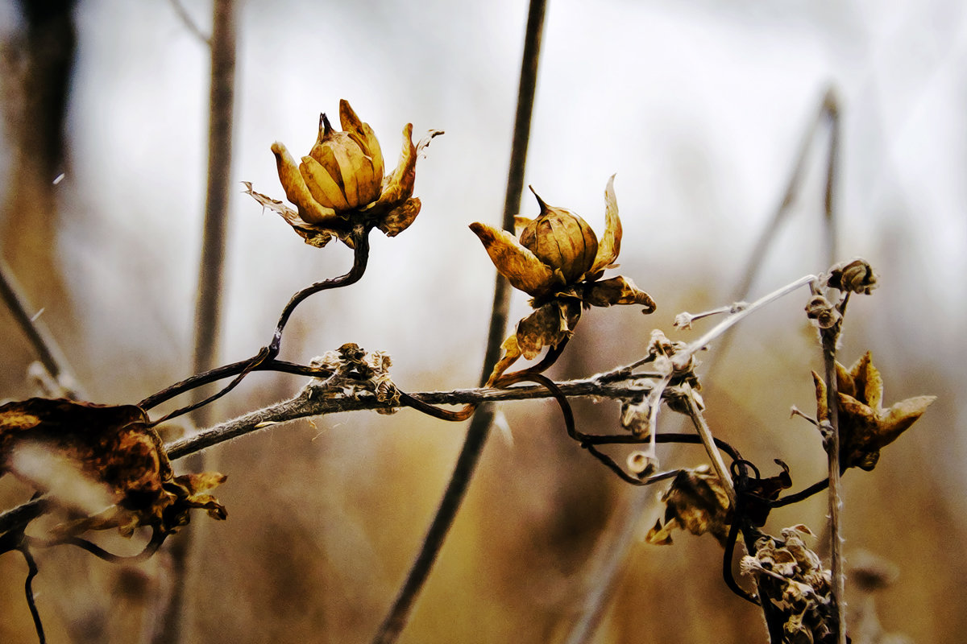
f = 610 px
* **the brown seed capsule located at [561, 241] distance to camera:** 75 mm
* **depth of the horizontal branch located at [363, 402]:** 78 mm
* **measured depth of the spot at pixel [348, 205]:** 75 mm
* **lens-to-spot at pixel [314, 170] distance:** 73 mm
